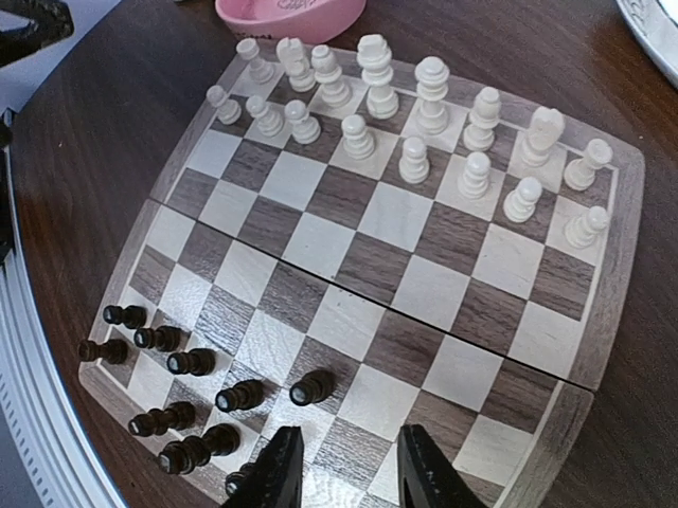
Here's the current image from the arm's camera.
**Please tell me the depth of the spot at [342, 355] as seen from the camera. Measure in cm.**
16.8 cm

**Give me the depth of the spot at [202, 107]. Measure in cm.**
22.7 cm

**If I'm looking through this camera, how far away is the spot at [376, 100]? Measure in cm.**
18.3 cm

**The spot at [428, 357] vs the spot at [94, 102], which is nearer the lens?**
the spot at [428, 357]

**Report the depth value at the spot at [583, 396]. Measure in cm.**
13.8 cm

